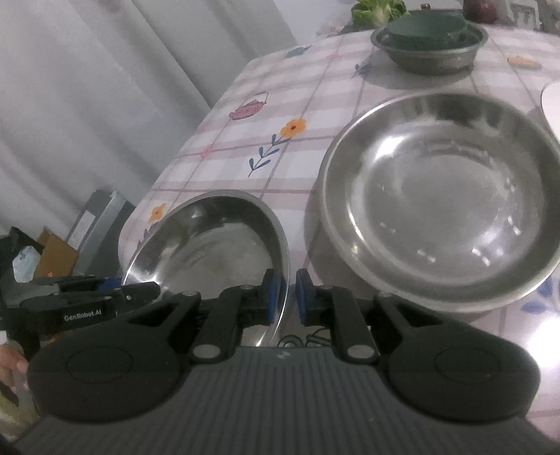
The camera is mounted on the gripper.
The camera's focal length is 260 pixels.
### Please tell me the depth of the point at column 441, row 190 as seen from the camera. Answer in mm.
177 millimeters

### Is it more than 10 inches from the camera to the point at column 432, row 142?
nope

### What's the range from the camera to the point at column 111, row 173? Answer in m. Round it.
1.02 meters

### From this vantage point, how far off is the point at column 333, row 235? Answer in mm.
164 millimeters

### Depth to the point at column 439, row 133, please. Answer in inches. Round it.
8 inches

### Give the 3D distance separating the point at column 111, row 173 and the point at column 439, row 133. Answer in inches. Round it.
49 inches

